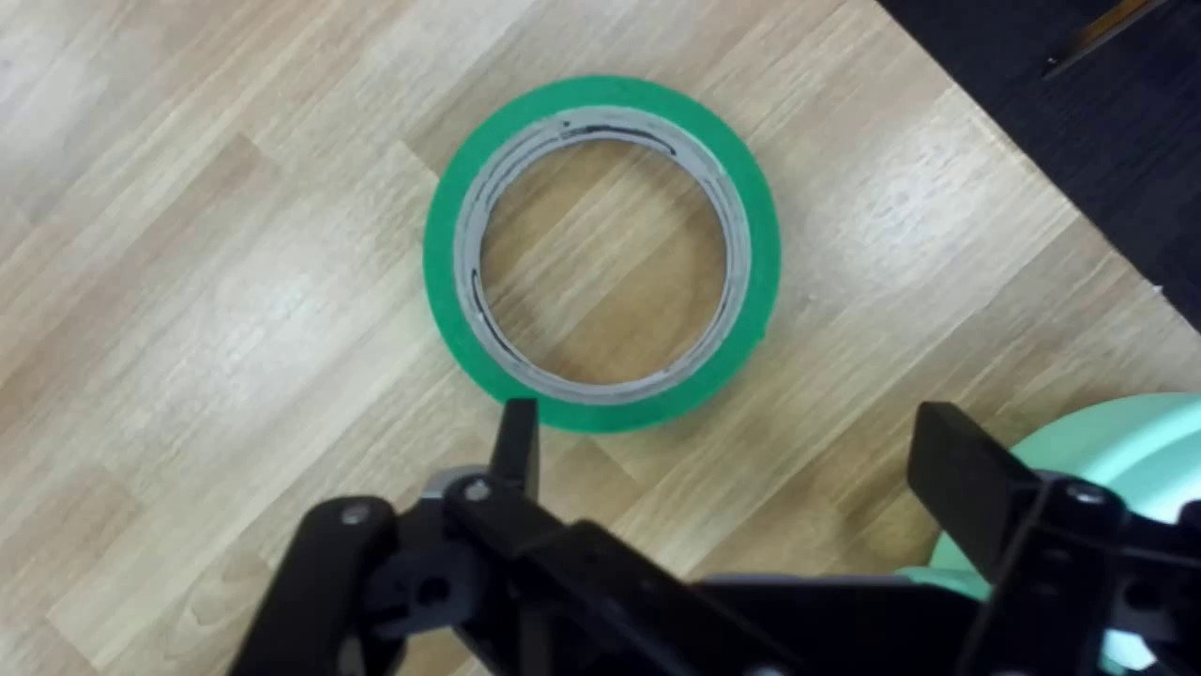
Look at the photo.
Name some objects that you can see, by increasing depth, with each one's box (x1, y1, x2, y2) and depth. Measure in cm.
1. mint green bowl: [901, 393, 1201, 673], 16.7 cm
2. green tape roll: [424, 76, 781, 433], 19.2 cm

